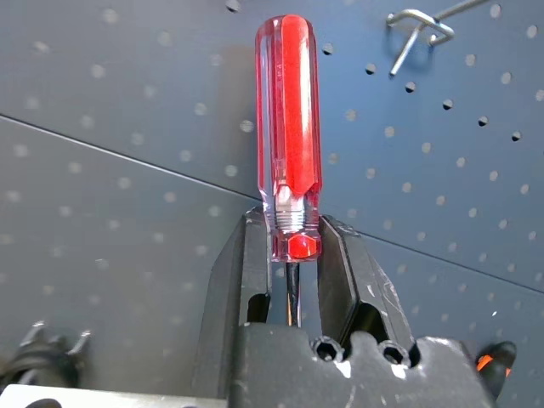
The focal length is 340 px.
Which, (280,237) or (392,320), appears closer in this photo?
(392,320)

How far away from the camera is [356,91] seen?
196 mm

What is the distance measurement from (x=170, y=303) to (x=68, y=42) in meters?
0.148

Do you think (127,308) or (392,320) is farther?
(127,308)

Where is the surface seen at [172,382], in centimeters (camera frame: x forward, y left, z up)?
(21.7, 6.4, -11.5)

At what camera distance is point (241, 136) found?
19.0cm

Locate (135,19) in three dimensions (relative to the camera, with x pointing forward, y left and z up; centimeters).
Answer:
(16.7, 6.8, 9.4)

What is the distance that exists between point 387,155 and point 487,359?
0.166 m

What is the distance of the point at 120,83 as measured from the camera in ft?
0.564

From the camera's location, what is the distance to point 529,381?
0.248 meters

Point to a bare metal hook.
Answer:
[420,27]

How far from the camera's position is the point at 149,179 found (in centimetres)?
17.8

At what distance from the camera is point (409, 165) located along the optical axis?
0.679 feet

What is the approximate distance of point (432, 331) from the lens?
0.226 metres

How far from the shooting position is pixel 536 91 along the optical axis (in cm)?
21.7

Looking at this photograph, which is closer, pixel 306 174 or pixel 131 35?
pixel 306 174

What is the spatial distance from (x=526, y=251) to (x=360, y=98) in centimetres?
16.0

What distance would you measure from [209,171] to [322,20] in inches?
4.14

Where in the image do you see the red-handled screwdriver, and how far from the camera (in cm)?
(288, 127), 11.5 cm
